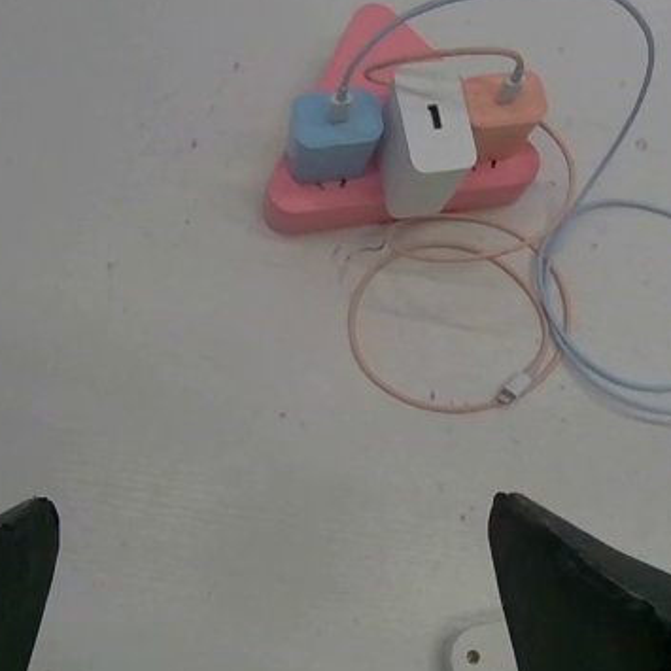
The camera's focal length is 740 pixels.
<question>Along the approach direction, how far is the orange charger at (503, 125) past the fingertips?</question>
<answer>0.249 m</answer>
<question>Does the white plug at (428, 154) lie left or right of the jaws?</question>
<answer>right</answer>
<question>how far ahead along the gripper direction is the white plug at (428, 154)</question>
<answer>0.217 m</answer>
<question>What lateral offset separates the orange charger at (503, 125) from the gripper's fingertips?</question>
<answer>0.100 m to the right</answer>
